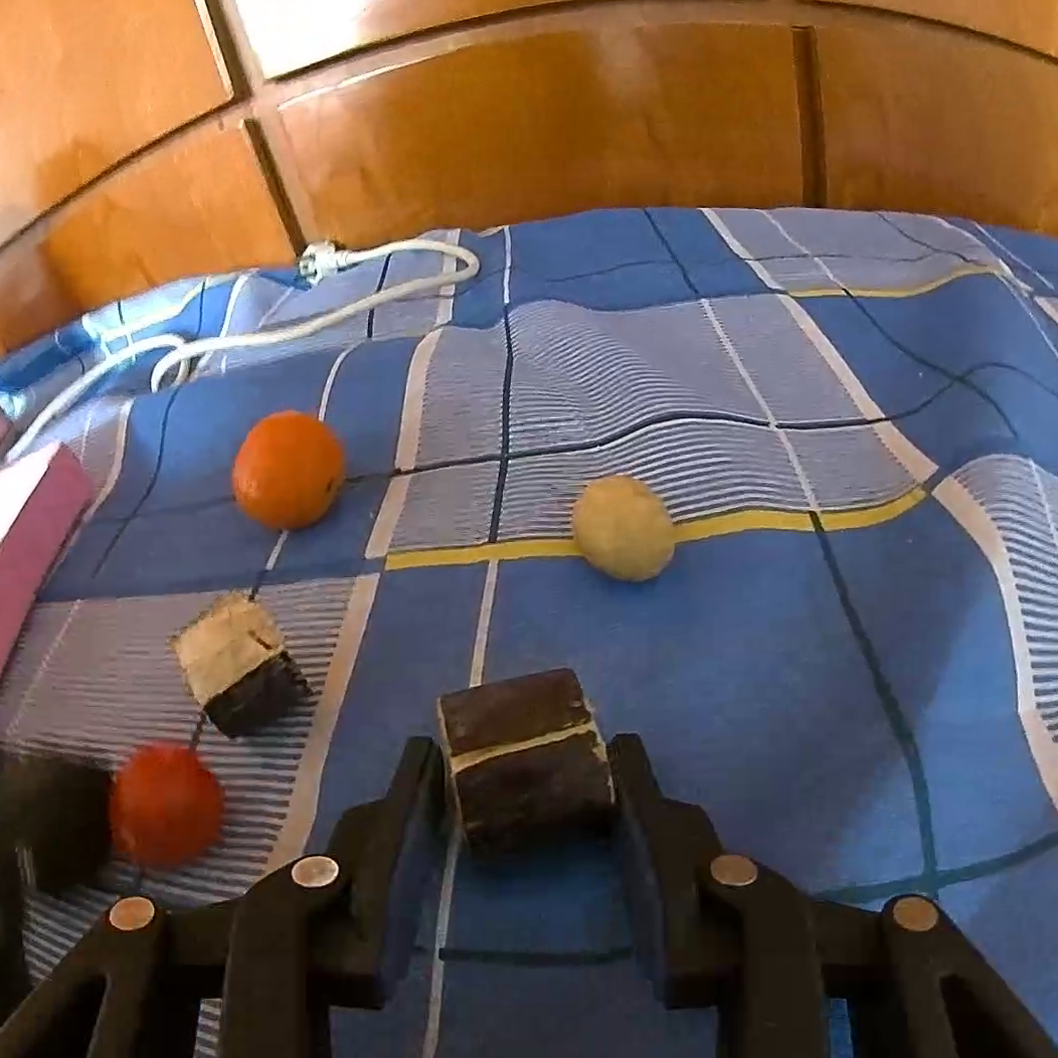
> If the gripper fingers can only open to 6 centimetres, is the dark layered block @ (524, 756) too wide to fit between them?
nope
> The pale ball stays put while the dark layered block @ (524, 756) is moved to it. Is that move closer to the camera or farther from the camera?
farther
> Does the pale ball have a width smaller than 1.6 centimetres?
nope
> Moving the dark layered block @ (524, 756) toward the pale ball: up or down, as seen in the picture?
up
